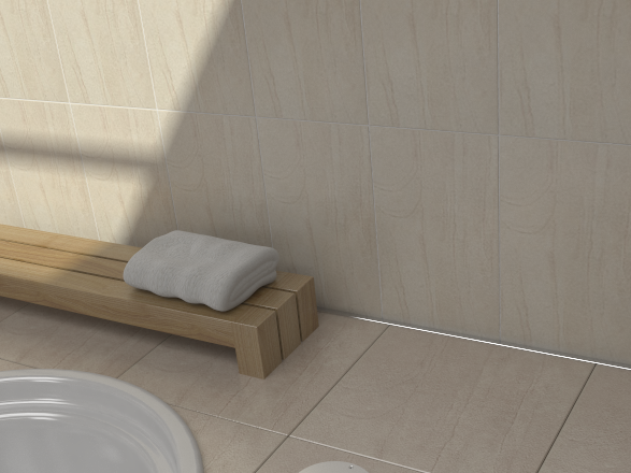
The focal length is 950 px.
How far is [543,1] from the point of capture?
6.12 feet

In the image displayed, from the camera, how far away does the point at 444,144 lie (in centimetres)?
209

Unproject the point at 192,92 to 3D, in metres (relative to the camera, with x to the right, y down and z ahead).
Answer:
(-0.30, -0.35, 2.38)

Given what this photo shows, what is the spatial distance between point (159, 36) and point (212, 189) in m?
0.40

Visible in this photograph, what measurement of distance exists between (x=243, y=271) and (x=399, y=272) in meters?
0.38

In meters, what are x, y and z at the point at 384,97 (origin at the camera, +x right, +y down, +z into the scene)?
(0.15, -0.30, 2.12)

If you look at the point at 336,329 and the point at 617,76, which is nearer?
the point at 617,76

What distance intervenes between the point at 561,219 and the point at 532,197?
0.25 ft

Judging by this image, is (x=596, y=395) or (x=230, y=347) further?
(x=230, y=347)

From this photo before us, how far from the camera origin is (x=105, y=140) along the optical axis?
8.50 feet

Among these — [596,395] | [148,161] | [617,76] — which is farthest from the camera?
[148,161]

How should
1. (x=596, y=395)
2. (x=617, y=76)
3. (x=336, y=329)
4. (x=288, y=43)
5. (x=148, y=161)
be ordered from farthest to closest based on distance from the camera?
(x=148, y=161) → (x=336, y=329) → (x=288, y=43) → (x=596, y=395) → (x=617, y=76)

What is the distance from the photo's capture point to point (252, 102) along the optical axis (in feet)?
7.54

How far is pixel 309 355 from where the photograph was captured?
2.25 m

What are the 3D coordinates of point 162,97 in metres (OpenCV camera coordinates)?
(-0.39, -0.35, 2.43)

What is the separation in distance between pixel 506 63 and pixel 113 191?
1.20 meters

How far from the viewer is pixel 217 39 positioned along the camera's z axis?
227 centimetres

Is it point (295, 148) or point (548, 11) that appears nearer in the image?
point (548, 11)

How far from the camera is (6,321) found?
2.55m

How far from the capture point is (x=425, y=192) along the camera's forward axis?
2164 mm

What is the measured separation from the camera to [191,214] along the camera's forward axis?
2544 mm

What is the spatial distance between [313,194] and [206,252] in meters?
0.29

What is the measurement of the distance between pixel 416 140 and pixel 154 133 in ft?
2.44
